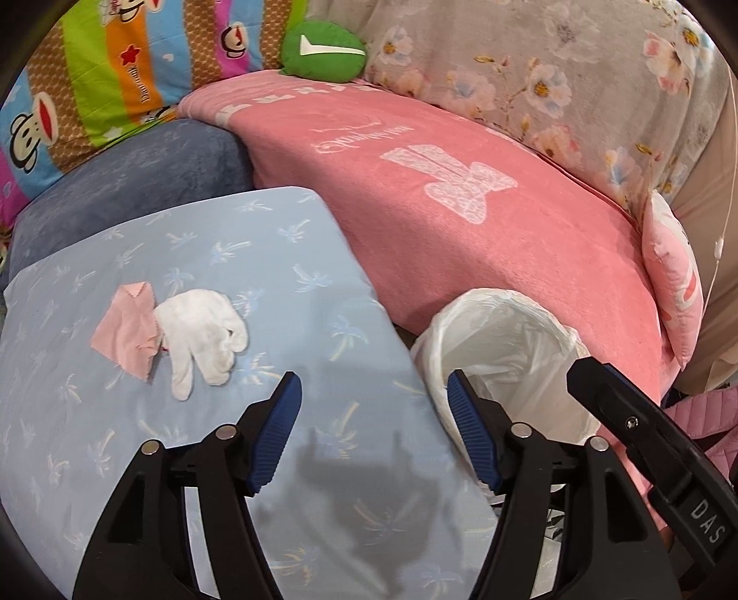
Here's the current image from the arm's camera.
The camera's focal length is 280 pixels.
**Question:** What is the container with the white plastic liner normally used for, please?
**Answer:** Holding rubbish

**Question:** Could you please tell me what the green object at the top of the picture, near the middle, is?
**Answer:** A green cushion

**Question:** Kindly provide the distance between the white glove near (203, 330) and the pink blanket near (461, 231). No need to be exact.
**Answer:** 34cm

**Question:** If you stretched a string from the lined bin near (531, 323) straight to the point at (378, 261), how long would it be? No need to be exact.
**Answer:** 26cm

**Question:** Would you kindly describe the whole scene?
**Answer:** A black gripper with blue pads reaches over a surface covered in light blue palm-print fabric, where a white glove lies beside a pink cloth. To the right is a bin with a white liner, next to seating draped in a pink cover. Patterned fabrics and cushions fill the background.

